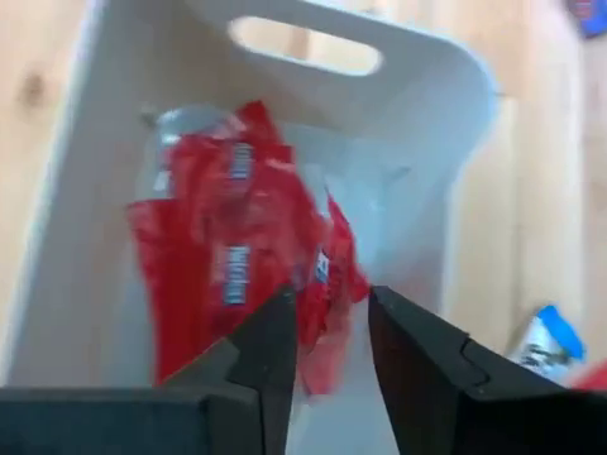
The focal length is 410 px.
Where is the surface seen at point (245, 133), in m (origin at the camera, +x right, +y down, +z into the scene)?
(-0.027, -0.044, 0.190)

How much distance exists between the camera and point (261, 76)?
0.174 m

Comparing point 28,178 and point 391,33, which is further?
point 28,178

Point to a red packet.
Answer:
(324, 297)

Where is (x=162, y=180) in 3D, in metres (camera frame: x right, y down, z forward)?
(-0.066, -0.022, 0.192)

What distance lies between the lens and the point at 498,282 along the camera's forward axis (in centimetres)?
22.6

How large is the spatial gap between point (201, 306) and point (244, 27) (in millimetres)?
149

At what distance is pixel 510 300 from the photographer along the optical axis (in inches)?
8.90

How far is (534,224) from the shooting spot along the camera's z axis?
0.238 m

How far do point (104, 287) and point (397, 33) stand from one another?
15.1 cm

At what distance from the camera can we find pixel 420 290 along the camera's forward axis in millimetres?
173

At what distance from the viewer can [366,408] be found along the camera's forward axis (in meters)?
0.195

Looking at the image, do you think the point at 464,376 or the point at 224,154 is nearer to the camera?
the point at 464,376

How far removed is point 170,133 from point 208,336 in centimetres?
9.7

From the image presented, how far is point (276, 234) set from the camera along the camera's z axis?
0.185 meters

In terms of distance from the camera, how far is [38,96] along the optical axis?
0.622ft

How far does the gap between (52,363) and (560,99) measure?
0.300 metres

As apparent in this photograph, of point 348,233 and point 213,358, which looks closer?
point 213,358
